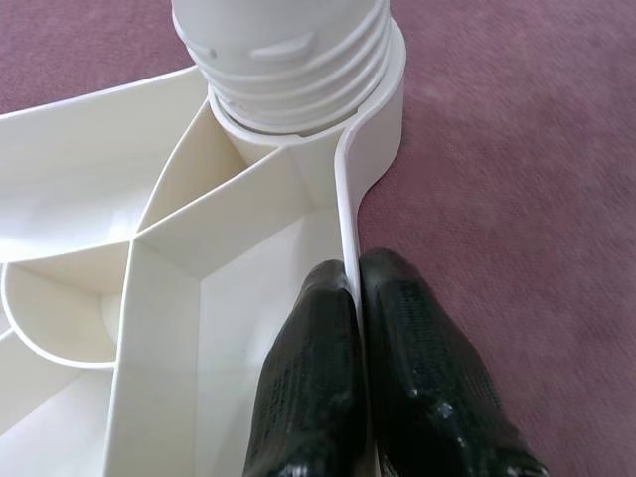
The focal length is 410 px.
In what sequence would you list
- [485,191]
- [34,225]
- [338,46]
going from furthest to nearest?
[34,225] > [485,191] > [338,46]

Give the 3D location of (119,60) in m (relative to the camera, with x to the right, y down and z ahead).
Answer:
(-0.106, -0.093, 0.211)

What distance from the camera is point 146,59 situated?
20.3 cm

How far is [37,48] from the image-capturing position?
0.793 ft

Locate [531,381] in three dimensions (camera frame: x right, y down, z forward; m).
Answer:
(0.053, 0.036, 0.101)

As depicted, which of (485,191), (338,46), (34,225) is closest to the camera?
(338,46)

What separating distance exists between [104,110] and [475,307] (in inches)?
6.34

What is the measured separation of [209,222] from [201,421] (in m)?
0.063

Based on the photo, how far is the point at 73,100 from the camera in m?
0.156

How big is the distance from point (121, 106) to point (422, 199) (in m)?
0.126

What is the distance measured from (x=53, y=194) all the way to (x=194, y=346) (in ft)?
0.409

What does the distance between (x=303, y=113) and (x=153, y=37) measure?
147 mm

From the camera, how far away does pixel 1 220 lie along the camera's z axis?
0.198m

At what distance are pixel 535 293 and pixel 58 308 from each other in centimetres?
15.6

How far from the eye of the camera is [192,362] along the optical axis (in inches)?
5.29

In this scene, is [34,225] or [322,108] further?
[34,225]

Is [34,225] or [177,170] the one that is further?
[34,225]

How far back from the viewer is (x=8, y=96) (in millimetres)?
228

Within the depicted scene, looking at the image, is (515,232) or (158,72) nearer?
(515,232)

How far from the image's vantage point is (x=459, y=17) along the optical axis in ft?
0.509

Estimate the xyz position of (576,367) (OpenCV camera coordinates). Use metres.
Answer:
(0.063, 0.032, 0.100)

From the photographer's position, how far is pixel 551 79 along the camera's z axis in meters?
0.136

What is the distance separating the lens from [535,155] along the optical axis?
0.127 m
